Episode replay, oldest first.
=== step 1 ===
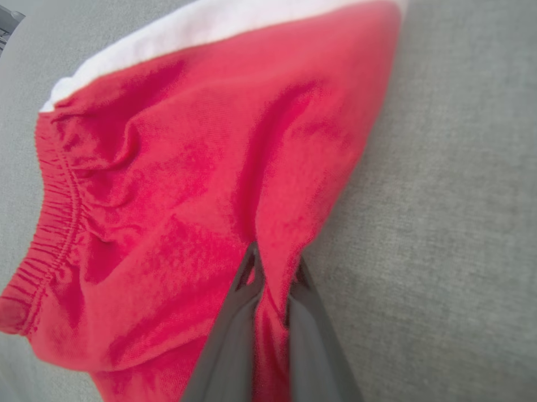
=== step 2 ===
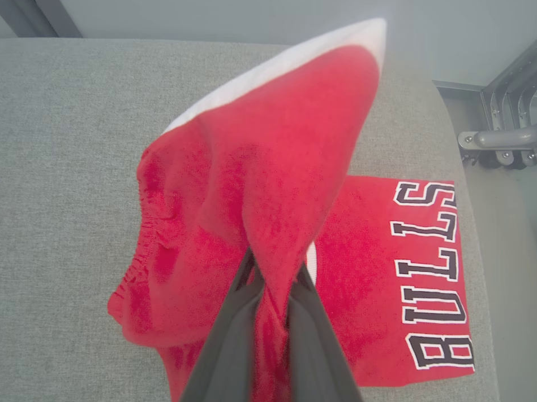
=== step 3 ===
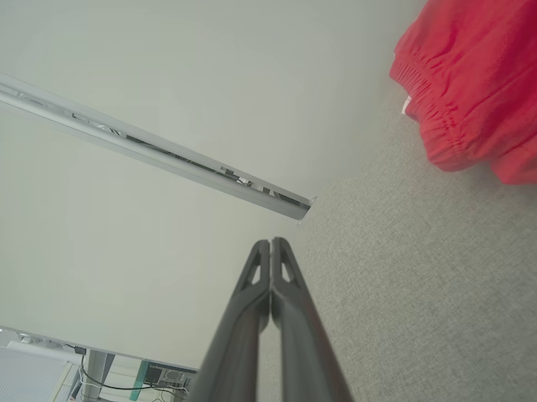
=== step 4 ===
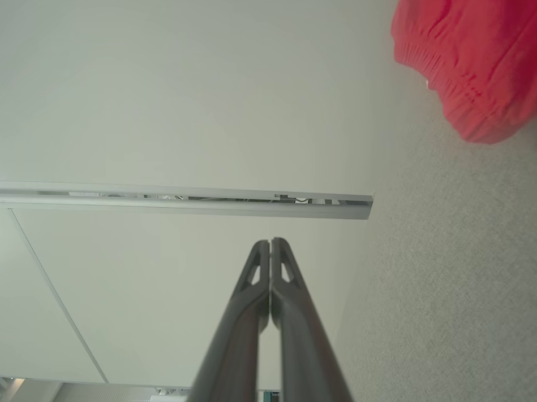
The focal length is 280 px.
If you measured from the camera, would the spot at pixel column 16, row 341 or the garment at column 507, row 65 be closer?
The garment at column 507, row 65.

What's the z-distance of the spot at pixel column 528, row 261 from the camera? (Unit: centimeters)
Roughly 13.9 cm.

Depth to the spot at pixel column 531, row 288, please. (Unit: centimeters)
I'd estimate 13.6 cm.

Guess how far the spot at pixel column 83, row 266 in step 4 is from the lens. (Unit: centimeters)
Around 73.1 cm.

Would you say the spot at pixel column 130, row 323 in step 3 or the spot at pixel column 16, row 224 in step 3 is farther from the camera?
The spot at pixel column 130, row 323 in step 3 sits farther back.

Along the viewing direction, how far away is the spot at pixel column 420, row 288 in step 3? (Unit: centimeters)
It's 18.0 cm away.

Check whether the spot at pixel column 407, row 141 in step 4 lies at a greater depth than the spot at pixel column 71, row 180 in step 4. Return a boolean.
False

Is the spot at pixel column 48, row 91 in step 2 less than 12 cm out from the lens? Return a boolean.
False

